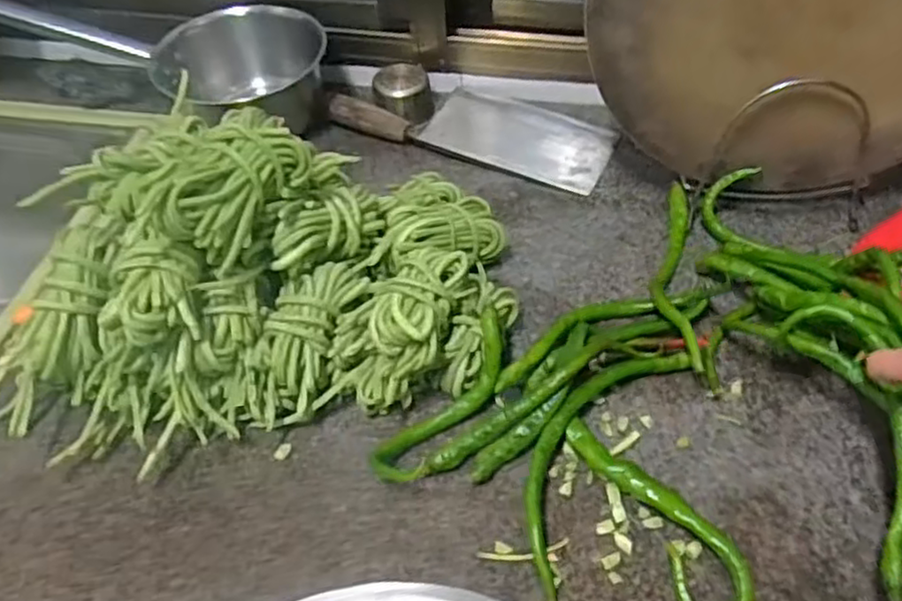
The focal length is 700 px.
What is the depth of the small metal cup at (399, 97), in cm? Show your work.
Opposite edges: (372, 93), (432, 93)
Real size ~ 6.5 cm
Size in the image = 432 - 372 = 60 px
Depth = focal length * real size / size in the image = 700 * 6.5 / 60 = 75.8 cm
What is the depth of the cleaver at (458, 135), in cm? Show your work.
Opposite edges: (331, 95), (601, 171)
Real size ~ 30.2 cm
Size in the image = sqrt((601 - 331)**2 + (171 - 95)**2) = 280 px
Depth = focal length * real size / size in the image = 700 * 30.2 / 280 = 75.5 cm
